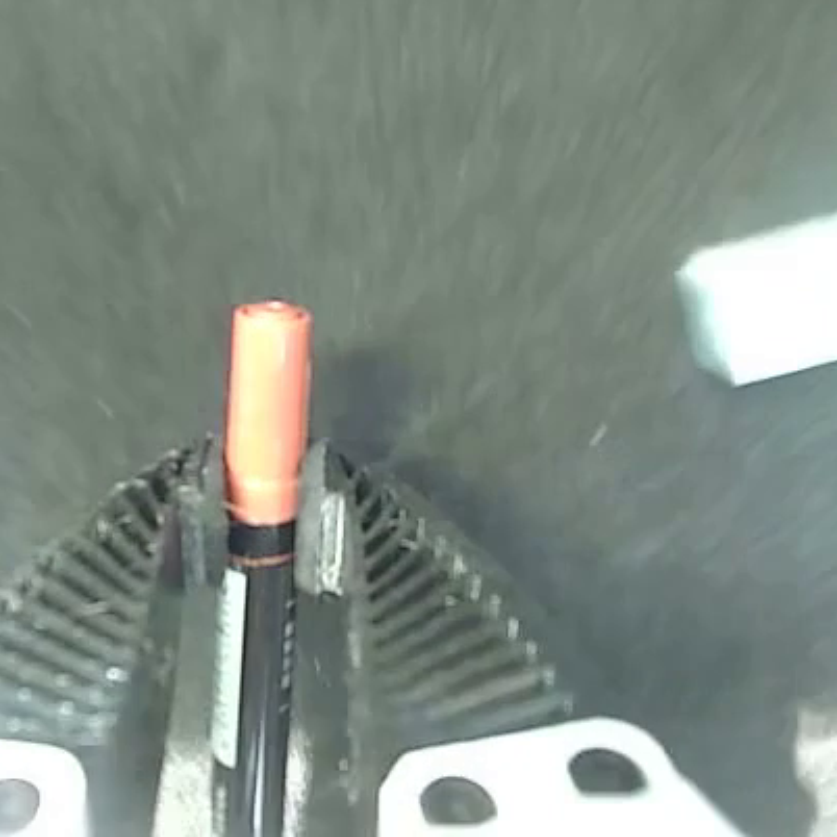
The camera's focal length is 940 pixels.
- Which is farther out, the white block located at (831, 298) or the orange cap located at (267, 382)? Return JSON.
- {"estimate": "white block"}
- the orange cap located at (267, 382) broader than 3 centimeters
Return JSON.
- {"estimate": false}
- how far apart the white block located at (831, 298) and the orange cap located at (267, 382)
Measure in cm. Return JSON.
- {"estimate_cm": 9.5}
